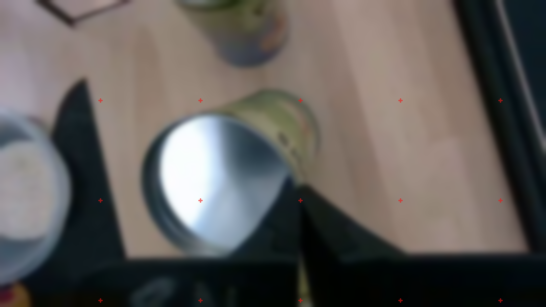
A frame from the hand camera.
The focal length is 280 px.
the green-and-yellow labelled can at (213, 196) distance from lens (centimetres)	13
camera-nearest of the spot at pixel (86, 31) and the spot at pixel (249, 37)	spot at pixel (249, 37)
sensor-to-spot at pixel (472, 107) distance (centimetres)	24
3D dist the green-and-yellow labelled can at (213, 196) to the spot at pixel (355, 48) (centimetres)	20
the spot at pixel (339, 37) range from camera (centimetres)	26
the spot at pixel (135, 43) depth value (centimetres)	24
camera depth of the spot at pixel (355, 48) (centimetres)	25
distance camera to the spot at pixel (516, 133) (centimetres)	22
